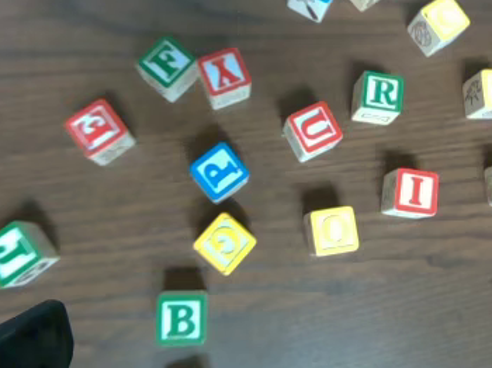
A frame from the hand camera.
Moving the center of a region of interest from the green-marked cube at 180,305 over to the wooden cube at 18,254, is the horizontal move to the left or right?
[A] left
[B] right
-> A
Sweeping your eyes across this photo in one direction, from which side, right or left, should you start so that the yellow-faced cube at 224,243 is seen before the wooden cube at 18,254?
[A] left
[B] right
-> B
